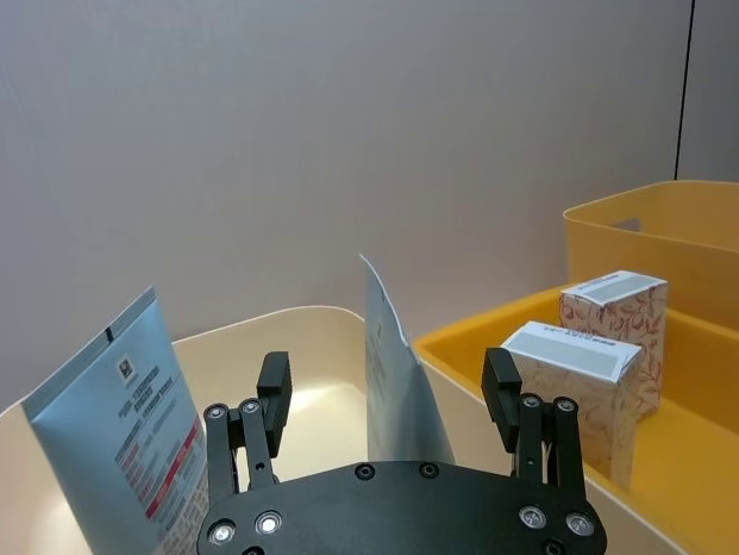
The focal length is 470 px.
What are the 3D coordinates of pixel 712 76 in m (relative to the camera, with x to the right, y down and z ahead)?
(0.393, -0.230, 0.530)

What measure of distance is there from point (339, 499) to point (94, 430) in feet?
0.243

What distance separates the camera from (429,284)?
448 millimetres

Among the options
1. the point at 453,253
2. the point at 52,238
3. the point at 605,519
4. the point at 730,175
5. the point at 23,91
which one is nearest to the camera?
the point at 605,519

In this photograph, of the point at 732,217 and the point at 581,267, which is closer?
the point at 581,267

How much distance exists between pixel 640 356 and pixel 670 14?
0.434 metres

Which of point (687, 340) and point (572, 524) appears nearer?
point (572, 524)

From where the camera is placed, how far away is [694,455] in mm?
293

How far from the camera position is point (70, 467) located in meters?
0.125

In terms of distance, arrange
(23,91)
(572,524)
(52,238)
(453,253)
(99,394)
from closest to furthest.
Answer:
(572,524), (99,394), (23,91), (52,238), (453,253)

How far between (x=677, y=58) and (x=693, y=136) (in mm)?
96

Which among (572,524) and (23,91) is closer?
(572,524)

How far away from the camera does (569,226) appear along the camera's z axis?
0.420m

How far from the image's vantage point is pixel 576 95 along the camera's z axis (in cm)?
45.9

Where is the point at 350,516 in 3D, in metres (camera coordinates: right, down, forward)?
(-0.004, 0.055, 0.108)

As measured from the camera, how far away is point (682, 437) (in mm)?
308

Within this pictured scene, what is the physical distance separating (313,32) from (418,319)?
0.263m

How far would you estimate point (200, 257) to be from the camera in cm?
35.8

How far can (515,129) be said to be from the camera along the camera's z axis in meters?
0.441

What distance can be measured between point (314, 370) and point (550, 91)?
342 millimetres

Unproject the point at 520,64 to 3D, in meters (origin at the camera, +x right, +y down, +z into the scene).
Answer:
(0.138, -0.194, 0.424)

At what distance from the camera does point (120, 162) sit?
32.0 cm

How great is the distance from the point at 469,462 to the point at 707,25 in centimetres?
54.7
